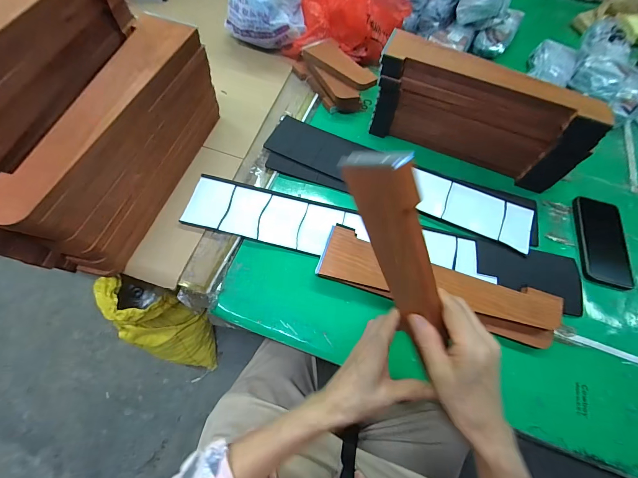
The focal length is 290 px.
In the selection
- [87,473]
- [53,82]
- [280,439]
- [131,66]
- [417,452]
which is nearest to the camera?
[280,439]

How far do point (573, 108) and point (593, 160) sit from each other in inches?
12.07

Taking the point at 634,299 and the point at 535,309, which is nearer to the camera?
the point at 535,309

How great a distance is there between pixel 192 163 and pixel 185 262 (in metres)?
0.187

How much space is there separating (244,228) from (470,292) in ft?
1.174

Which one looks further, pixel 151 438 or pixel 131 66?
pixel 151 438

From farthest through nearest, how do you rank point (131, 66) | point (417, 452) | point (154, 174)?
point (417, 452) → point (154, 174) → point (131, 66)

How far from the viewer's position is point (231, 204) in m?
0.486

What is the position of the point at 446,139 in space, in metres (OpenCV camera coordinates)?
(0.247, -0.193, 0.559)

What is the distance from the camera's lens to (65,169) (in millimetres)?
305

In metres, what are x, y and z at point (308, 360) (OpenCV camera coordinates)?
(-0.021, 0.244, 0.580)

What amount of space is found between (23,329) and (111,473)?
0.594m

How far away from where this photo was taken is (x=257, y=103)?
1.979 feet

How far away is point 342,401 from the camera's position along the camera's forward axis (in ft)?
0.933

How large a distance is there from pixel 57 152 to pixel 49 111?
68mm

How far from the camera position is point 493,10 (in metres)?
0.636

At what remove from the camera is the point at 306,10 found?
0.621 meters

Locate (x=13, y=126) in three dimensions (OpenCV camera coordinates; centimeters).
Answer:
(-32.3, -12.0, 30.6)

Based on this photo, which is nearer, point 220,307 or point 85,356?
point 220,307

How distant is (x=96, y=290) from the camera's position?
736 millimetres

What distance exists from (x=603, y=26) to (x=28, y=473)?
1857mm

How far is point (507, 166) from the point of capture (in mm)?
547

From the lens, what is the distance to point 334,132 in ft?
1.943
